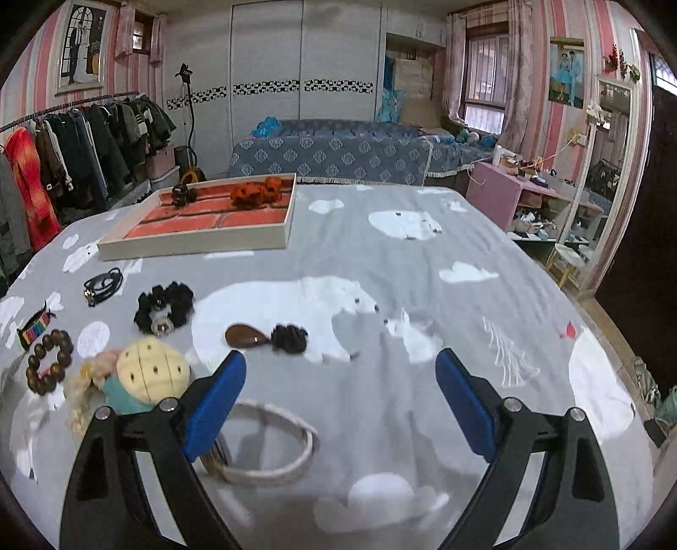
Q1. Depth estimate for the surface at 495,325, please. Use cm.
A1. 21.9 cm

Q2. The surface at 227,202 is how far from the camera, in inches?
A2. 18.0 in

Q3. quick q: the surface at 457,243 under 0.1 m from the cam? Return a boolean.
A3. false

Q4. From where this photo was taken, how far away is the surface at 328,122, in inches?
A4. 112.1 in

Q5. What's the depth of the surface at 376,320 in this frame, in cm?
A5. 22.9 cm

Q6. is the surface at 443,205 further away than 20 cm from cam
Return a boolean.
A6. true

